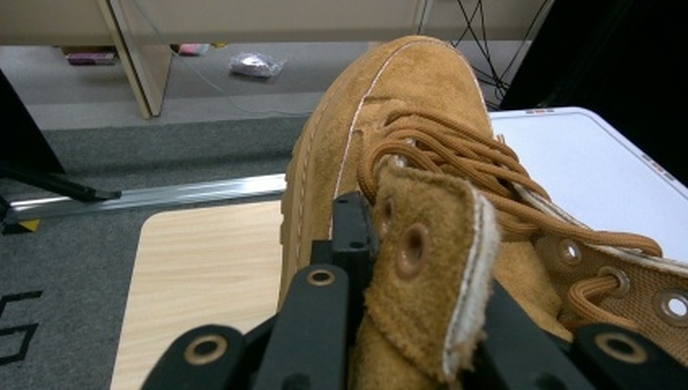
- distance camera to pixel 411,296: 66 mm
- depth reading for pixel 244,83: 1800 mm
- pixel 90,332 range from camera: 949 mm
- pixel 411,296–pixel 273,221 distance: 413 mm
- camera depth of pixel 273,221: 465 mm
- pixel 244,83 distance from pixel 90,332: 1283 mm
